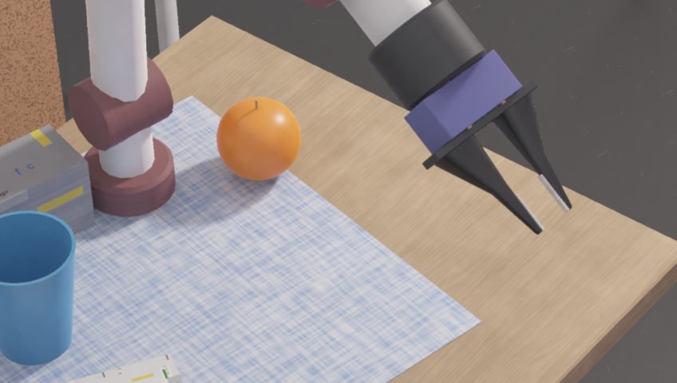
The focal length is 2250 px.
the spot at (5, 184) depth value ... 1.94 metres
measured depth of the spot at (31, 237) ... 1.88 metres
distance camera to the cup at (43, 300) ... 1.82 metres
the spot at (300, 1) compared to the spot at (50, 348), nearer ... the spot at (50, 348)
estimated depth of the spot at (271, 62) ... 2.18 metres
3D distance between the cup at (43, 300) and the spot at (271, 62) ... 0.45 metres
